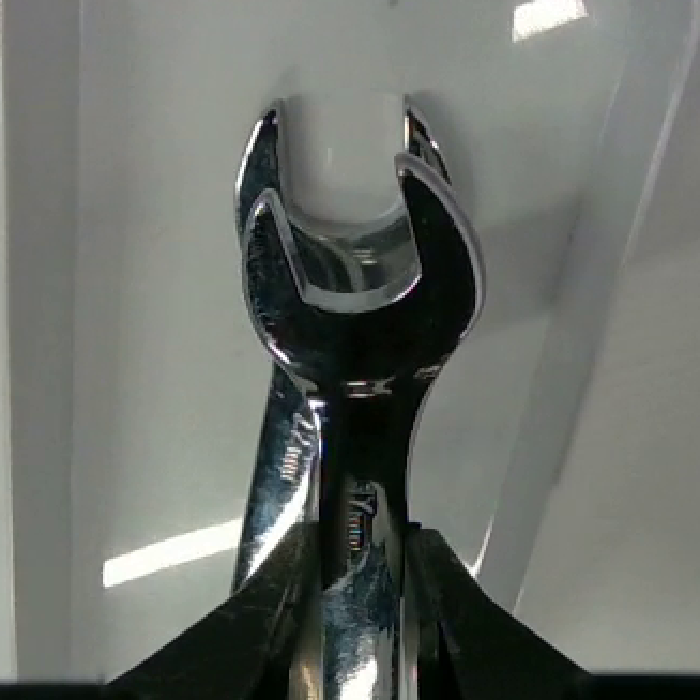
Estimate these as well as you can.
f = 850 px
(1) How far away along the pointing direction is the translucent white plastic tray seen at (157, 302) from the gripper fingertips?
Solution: around 5.1cm
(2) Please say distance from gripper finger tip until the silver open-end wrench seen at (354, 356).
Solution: around 3.5cm
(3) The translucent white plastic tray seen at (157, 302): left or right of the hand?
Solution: left
